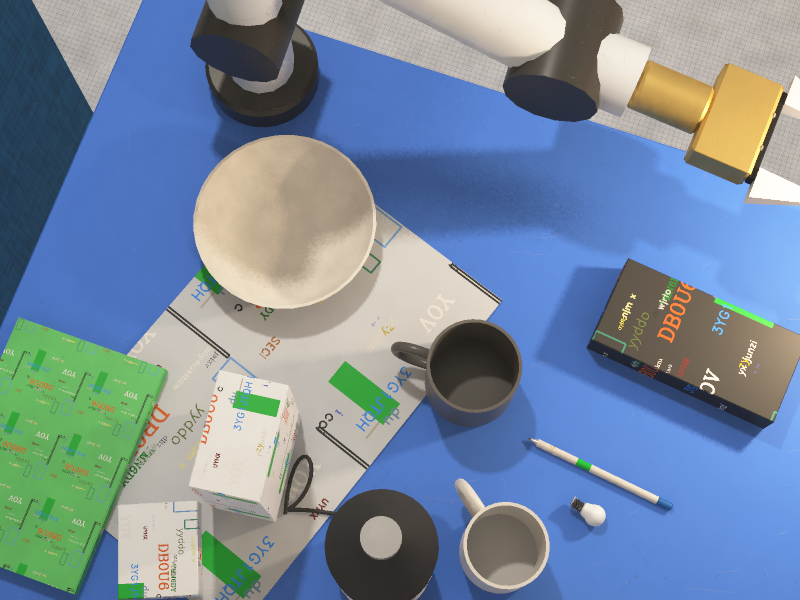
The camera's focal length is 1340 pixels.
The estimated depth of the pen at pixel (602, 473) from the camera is 4 feet.
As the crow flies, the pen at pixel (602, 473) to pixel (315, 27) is 4 feet.
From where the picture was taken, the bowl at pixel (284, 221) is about 4 feet away.
